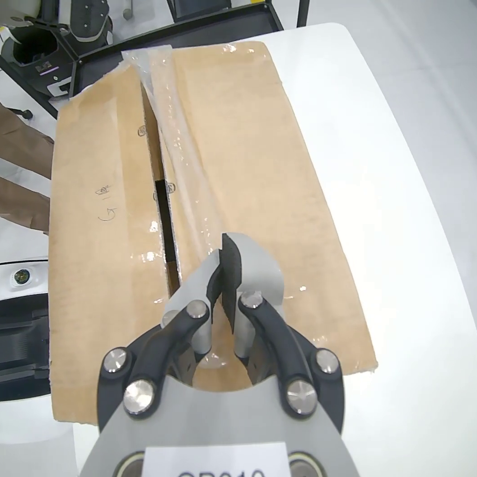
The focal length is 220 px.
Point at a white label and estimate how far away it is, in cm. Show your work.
Pixel: (246, 459)
Opposite edges: (144, 459), (287, 459)
Span in the image = 287 − 144 = 143 px
Real span ≈ 3.4 cm
Distance = focal length × real span ÷ span in the image = 220 × 3.4 ÷ 143 = 5.2 cm
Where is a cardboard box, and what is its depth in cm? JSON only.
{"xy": [109, 285], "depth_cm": 16.3}
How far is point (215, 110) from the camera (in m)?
0.192
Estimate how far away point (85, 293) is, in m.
0.168
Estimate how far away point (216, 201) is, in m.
0.170
